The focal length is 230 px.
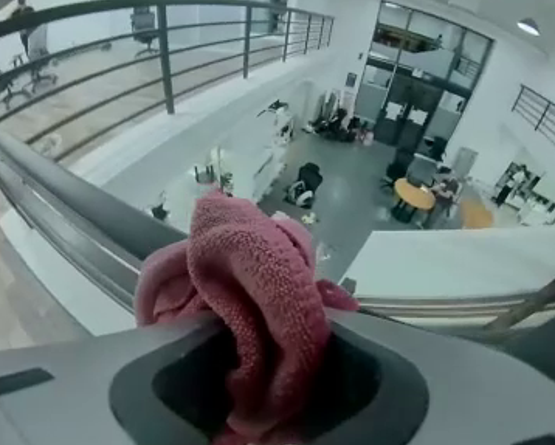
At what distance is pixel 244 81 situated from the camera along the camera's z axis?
2.458m

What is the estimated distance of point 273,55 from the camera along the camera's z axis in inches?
135.68

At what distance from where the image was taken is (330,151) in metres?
6.957

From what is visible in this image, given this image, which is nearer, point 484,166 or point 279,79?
point 279,79

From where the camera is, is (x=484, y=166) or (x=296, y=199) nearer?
(x=296, y=199)

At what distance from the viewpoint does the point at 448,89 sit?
567.2cm

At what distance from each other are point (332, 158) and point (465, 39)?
219.97 inches

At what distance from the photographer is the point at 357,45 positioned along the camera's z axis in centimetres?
565.7

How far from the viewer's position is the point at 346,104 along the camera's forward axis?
682.6cm

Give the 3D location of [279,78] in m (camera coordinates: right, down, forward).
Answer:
(0.035, -1.992, 2.878)

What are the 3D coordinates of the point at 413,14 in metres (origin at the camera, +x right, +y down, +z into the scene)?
(3.993, -5.870, 4.645)

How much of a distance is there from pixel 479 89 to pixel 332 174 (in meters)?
5.493

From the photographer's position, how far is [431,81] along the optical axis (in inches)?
226.16

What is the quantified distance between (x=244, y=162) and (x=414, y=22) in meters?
6.729

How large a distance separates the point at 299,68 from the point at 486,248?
371.8cm

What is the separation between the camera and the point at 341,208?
5.383 m

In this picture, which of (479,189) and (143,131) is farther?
(479,189)

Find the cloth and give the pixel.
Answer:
(251, 300)
